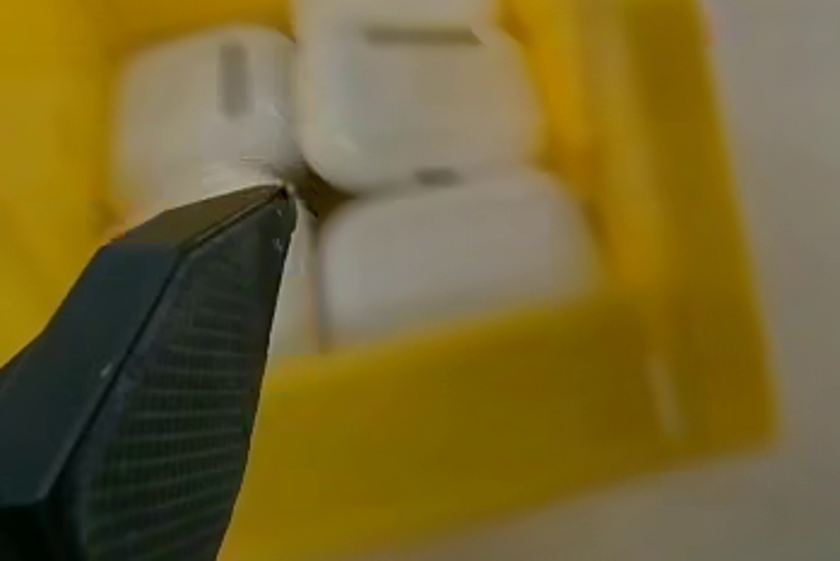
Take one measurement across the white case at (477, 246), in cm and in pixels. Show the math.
Physical size ~ 4.9 cm
Opposite edges: (320, 281), (583, 224)
Size in the image = sqrt((583 - 320)**2 + (281 - 224)**2) = 269 px
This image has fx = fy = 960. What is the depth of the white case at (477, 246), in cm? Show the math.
Depth = focal length * physical size / size in the image = 960 * 4.9 / 269 = 17.5 cm
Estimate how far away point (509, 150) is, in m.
0.193
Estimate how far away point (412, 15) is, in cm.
21.2
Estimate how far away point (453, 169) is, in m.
0.189
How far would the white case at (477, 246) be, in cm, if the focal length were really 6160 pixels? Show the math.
Depth = focal length * physical size / size in the image = 6160 * 4.9 / 269 = 112.2 cm
